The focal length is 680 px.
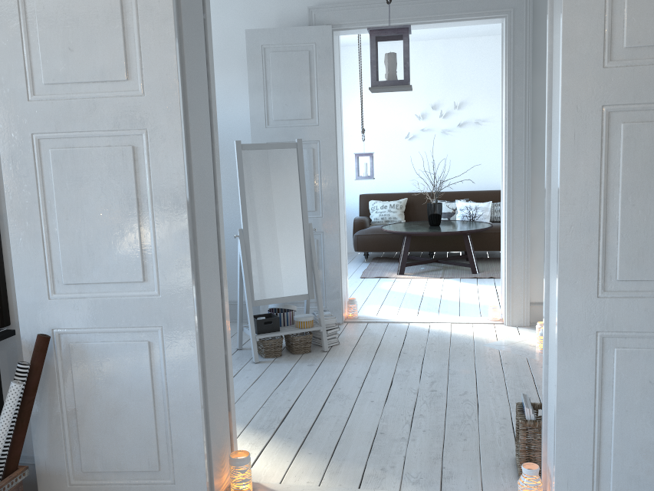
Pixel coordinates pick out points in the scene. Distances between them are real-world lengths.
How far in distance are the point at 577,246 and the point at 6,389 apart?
229cm

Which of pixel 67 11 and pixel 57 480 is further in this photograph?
pixel 57 480

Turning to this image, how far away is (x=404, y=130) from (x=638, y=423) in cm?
732

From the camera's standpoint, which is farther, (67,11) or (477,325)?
(477,325)

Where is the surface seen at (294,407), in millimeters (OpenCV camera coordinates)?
(-179, 899, 3741)

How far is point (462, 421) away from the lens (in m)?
3.46

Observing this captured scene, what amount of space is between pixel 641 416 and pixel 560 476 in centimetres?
34

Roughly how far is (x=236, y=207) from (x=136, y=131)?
3.25m

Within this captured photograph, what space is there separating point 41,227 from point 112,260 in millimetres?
283

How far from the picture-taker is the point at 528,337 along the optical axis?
4.96 metres

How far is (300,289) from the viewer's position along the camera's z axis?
190 inches

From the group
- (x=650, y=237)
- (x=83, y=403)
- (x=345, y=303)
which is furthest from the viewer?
(x=345, y=303)

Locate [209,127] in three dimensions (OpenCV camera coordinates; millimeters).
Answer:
(-461, -462, 2680)

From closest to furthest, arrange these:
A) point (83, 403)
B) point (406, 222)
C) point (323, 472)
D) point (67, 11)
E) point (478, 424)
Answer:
point (67, 11), point (83, 403), point (323, 472), point (478, 424), point (406, 222)

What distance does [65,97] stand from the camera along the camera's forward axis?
94.8 inches

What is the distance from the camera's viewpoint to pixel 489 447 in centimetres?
314

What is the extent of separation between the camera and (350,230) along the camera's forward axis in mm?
9554

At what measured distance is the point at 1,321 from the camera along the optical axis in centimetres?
268

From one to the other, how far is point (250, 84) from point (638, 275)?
3.76m

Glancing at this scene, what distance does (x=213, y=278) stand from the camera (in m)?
2.69

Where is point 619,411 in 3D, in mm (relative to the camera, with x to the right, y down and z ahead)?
(964, 547, 2234)

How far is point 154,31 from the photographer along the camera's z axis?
237cm

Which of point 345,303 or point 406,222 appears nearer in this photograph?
point 345,303
